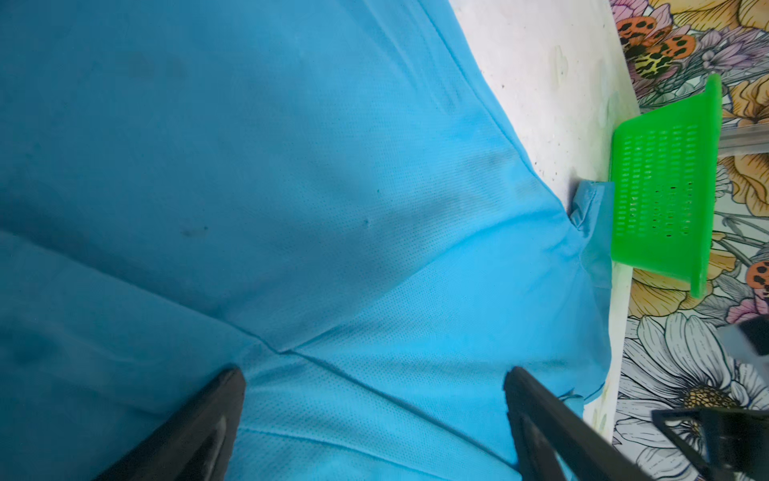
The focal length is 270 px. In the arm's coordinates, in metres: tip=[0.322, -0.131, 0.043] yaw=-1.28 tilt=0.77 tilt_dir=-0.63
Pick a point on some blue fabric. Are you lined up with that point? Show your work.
Blue fabric: at (276, 201)
Going straight down, the gripper lands at: (329, 353)
Offset right in the picture ≈ -0.022 m
Offset up in the picture ≈ 0.061 m
Picture right, in the arm's axes = (cos(yaw), sin(yaw)) = (cos(-1.28), sin(-1.28)) = (0.287, -0.958)
Picture up, in the arm's axes = (-sin(yaw), cos(yaw)) = (0.958, 0.287)
Move = offset right × picture right + offset up × picture up = -0.022 × (0.287, -0.958) + 0.061 × (0.958, 0.287) = (0.052, 0.039) m
Target = tip + move = (0.322, -0.131) + (0.052, 0.039) = (0.374, -0.092) m
Distance to move = √(0.052² + 0.039²) = 0.065 m
Lined up (within 0.02 m)? 0.065 ≥ 0.02, so no
